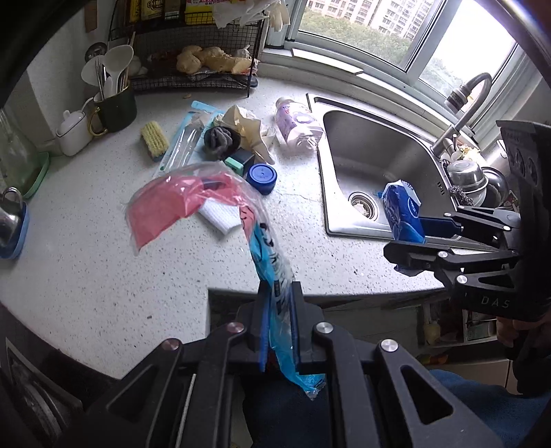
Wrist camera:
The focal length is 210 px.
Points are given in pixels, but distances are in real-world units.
Please compute the straight-line distance between point [175, 85] and point [389, 175]. -> Roughly 70.4cm.
Hey, which is nearer the camera, point [419, 193] or point [433, 324]? -> Point [419, 193].
Let me know whether point [389, 175] is farther from the camera than 100cm. -> No.
For this image, determine the depth of point [131, 191]. -> Roughly 25.6cm.
What's the z-distance of point [175, 85] from the camera? -> Roughly 35.7cm.
